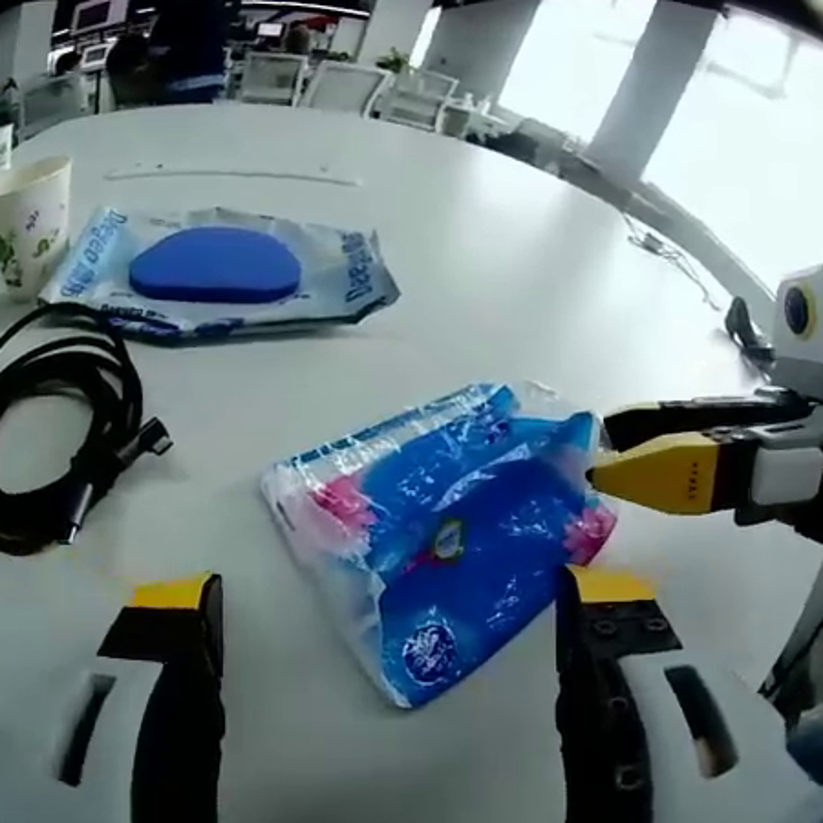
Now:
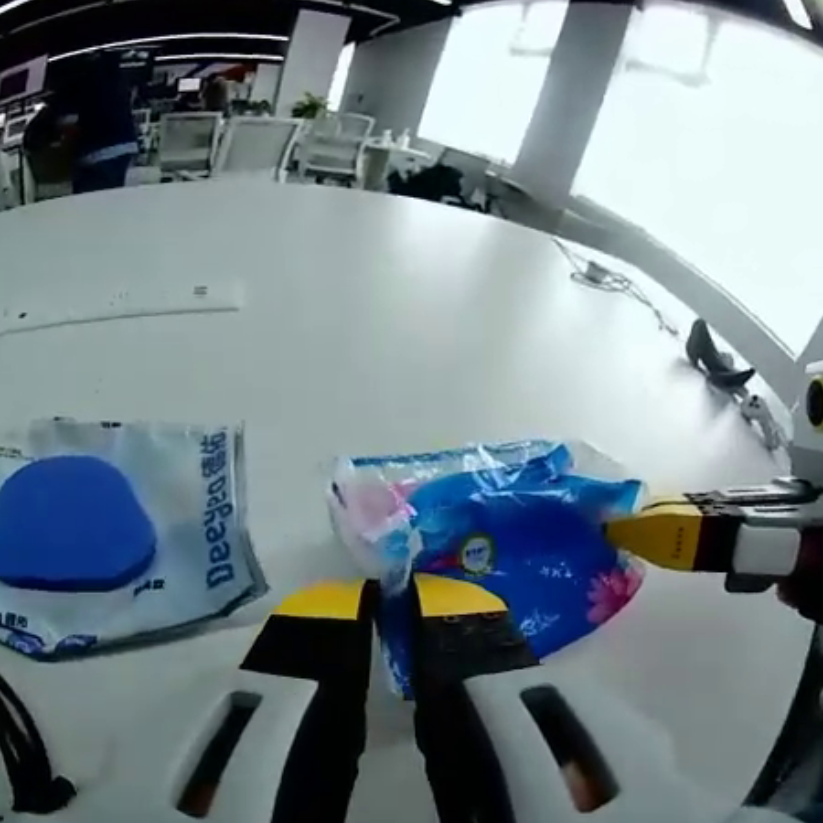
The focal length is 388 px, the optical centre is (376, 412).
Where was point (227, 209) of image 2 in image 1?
[332, 128]
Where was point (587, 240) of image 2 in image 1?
[649, 221]
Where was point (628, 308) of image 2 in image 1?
[676, 278]
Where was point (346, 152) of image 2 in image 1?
[427, 109]
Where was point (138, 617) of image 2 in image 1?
[283, 312]
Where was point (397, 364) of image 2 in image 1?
[481, 239]
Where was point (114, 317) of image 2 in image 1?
[249, 174]
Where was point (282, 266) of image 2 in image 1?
[387, 168]
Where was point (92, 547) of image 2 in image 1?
[249, 273]
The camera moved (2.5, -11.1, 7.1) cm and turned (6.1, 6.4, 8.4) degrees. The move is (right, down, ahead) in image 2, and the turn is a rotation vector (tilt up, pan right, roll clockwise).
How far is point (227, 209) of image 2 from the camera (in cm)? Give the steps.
Same point in image 1: (332, 128)
Lens distortion: too large to triangulate
Estimated depth ≈ 54.6 cm
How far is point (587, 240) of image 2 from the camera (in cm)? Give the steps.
Same point in image 1: (649, 221)
Lens distortion: too large to triangulate
Estimated depth ≈ 178.8 cm
